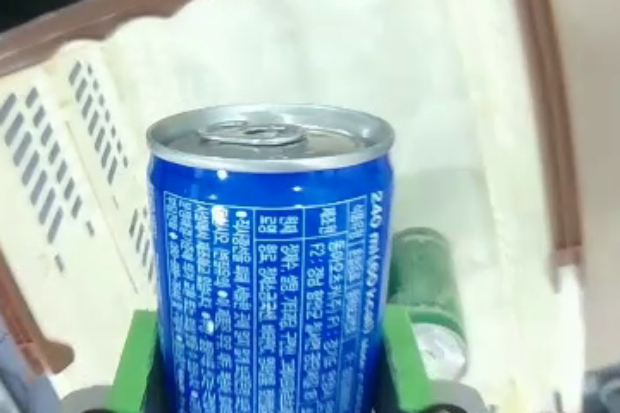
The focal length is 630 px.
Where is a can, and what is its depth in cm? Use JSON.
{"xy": [269, 195], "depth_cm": 10.4}
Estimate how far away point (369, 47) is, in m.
0.392
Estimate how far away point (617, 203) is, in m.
0.394
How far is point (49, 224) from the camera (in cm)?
31.6
